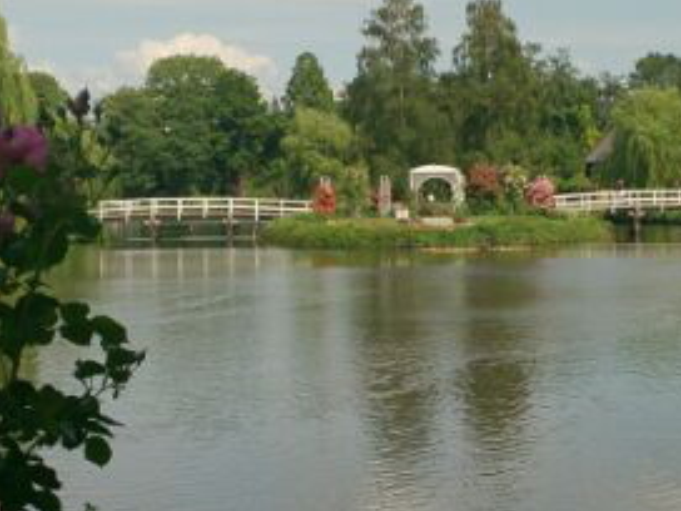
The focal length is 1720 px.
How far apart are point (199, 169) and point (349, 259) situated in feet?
98.9

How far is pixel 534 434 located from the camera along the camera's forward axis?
1373cm

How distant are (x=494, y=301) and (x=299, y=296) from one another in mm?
3734

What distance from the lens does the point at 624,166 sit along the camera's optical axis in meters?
59.6

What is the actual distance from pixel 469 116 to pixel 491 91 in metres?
1.37

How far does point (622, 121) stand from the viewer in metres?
59.8

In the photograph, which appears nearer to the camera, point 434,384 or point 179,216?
point 434,384

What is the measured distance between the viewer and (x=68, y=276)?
36.4 m

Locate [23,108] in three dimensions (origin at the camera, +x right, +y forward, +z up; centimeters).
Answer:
(-539, 2970, 251)

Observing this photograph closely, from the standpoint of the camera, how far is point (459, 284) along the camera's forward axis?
32.4 m

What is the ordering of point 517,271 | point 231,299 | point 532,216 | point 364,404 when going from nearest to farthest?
point 364,404, point 231,299, point 517,271, point 532,216

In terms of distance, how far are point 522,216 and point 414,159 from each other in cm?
1801

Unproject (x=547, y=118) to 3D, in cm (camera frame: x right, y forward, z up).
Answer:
(897, 7396, 592)

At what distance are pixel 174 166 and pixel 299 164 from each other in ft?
28.2

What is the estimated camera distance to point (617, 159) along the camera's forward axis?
59859 millimetres

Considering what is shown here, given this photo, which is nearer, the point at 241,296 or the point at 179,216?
the point at 241,296

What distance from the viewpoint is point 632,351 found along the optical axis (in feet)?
63.7

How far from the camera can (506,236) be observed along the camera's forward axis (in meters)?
47.4

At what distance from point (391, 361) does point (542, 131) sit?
52440mm

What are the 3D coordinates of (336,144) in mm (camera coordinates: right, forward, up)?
(-127, 66020, 4287)

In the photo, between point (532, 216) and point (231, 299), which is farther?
point (532, 216)

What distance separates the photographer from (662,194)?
5174cm

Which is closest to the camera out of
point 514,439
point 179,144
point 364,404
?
point 514,439
